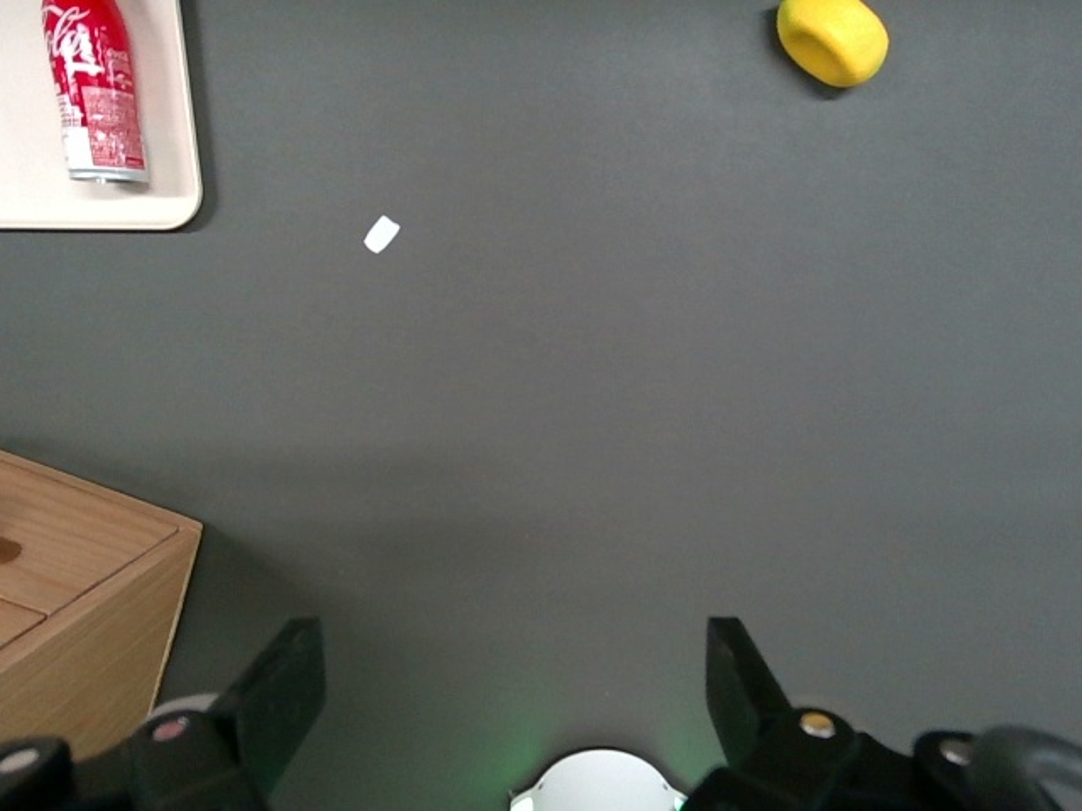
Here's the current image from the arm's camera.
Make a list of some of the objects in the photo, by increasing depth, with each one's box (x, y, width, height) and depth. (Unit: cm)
1. yellow lemon: [778, 0, 111, 88], 45.2 cm
2. red soda bottle: [42, 0, 107, 182], 46.9 cm
3. wooden box: [0, 451, 201, 308], 49.1 cm
4. beige tray: [0, 0, 201, 230], 53.4 cm
5. small white eraser: [363, 216, 38, 37], 53.6 cm

